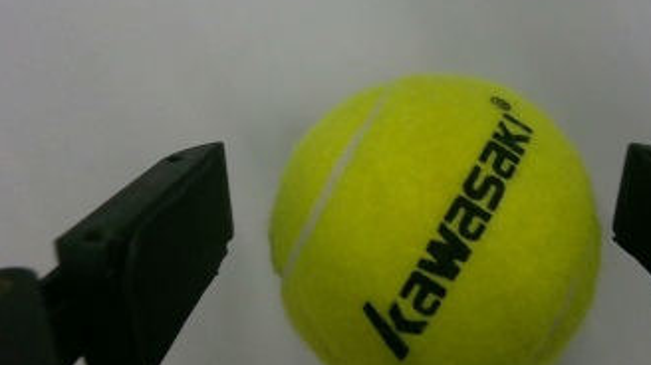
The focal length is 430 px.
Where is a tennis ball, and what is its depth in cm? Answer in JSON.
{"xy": [435, 225], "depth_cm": 7.5}
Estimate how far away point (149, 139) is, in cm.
12.8
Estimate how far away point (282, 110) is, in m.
0.129
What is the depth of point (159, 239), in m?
0.065
